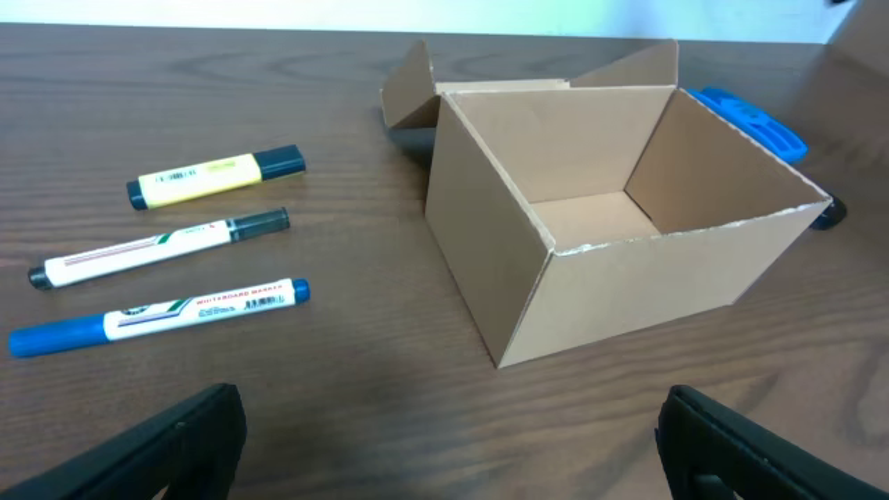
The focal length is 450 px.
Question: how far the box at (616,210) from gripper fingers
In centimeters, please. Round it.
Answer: 33

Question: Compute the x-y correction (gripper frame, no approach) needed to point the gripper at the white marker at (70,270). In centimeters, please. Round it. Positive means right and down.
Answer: [-21, 5]

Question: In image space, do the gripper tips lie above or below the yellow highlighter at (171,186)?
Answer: below

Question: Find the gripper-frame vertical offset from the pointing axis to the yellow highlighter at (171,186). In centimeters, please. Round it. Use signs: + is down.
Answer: 2

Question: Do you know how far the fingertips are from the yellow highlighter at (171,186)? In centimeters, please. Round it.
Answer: 29

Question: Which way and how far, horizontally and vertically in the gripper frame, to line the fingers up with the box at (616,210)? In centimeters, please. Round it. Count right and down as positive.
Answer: [14, 6]

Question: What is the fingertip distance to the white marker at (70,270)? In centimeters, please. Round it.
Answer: 26

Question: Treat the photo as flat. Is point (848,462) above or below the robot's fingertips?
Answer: below

